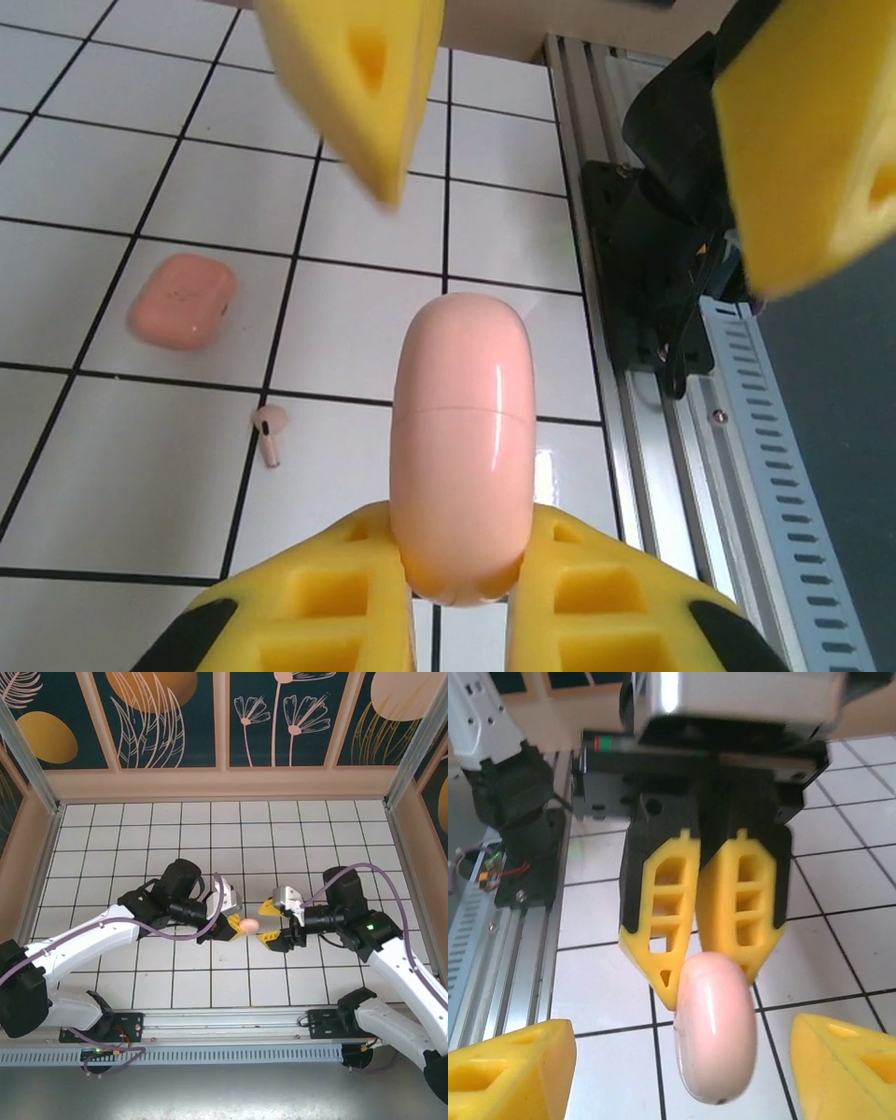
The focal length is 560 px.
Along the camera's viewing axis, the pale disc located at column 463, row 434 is 2.7 inches out.
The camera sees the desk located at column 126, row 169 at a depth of 14.9 inches.
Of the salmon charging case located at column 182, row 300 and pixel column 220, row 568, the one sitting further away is the salmon charging case located at column 182, row 300.
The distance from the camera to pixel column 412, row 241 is 15.3 inches.
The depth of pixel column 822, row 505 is 13.1 inches.
